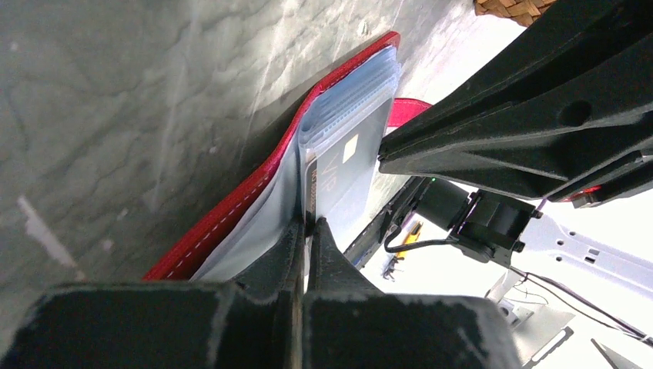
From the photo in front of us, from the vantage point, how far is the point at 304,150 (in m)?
0.109

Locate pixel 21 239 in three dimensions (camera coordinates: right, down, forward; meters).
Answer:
(-0.060, 0.010, 0.065)

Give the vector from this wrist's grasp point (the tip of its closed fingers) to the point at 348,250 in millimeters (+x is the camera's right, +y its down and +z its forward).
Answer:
(29, 47, 189)

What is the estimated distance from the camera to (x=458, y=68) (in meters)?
0.304

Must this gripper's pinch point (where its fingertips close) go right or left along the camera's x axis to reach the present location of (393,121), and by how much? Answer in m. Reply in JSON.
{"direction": "right", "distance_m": 0.046}

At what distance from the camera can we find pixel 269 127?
113 millimetres

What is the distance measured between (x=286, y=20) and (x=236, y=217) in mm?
58

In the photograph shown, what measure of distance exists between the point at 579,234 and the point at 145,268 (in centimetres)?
42.3

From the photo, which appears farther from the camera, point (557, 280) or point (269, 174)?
point (557, 280)

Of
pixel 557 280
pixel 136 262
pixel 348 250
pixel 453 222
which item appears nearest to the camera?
pixel 136 262

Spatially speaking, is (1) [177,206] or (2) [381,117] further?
(2) [381,117]

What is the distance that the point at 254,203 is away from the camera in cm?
10.1

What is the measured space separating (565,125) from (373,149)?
0.075 metres

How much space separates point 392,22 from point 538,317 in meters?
0.835

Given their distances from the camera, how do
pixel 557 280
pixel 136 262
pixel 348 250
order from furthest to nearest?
pixel 557 280, pixel 348 250, pixel 136 262

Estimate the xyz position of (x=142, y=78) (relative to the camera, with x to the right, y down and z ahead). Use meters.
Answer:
(-0.038, -0.022, 0.068)

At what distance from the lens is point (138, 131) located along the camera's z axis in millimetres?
74

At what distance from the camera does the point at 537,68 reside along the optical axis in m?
0.118

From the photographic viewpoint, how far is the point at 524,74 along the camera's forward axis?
12.1 cm

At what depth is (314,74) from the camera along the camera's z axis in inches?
4.67

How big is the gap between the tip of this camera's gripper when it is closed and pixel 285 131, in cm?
4.7

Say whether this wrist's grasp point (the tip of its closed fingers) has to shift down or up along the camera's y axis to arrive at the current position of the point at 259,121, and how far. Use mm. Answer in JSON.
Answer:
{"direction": "up", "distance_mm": 38}

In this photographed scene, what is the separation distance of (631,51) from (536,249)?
0.325 meters

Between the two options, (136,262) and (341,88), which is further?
(341,88)

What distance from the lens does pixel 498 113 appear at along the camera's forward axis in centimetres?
12.5

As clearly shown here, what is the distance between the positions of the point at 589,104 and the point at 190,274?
0.130 m

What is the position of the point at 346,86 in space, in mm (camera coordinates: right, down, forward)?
(8, -39, 128)
